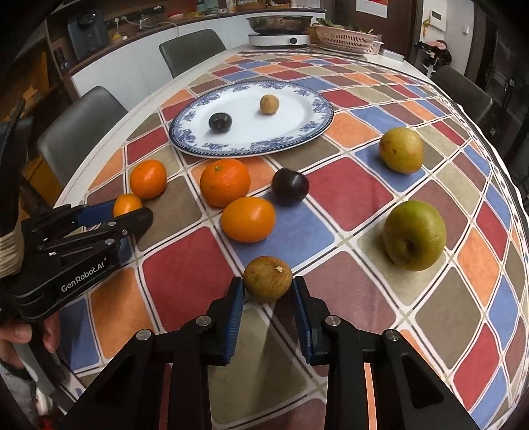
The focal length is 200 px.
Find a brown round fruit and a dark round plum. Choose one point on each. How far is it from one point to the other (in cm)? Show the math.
Brown round fruit: pixel (267, 277), depth ≈ 10.6 cm
Dark round plum: pixel (289, 184), depth ≈ 14.8 cm
Offset in the image plane ≈ 6.0 cm
Depth offset = 14.8 − 10.6 = 4.2 cm
Total distance = √(offset in the image plane² + depth offset²) = √(6.0² + 4.2²) = 7.3 cm
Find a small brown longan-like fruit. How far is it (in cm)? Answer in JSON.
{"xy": [268, 103], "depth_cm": 22.1}
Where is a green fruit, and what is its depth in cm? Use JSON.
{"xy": [414, 235], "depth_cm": 10.3}
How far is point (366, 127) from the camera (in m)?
0.221
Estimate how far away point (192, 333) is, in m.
0.066
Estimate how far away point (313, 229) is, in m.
0.152
